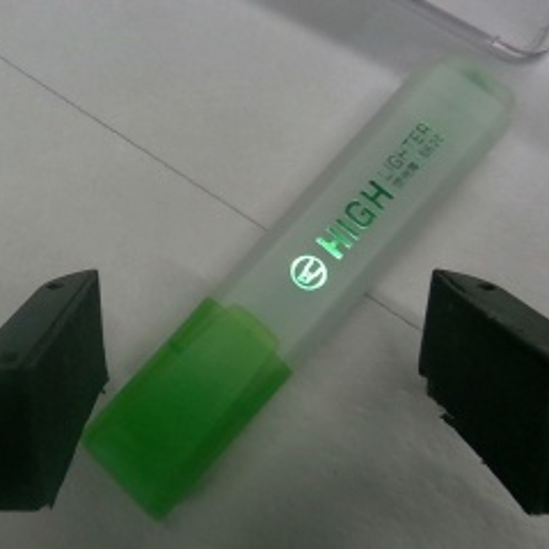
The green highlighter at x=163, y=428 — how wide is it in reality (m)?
0.023 metres

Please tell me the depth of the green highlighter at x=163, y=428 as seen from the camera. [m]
0.093 metres

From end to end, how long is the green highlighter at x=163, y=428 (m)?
0.114 metres

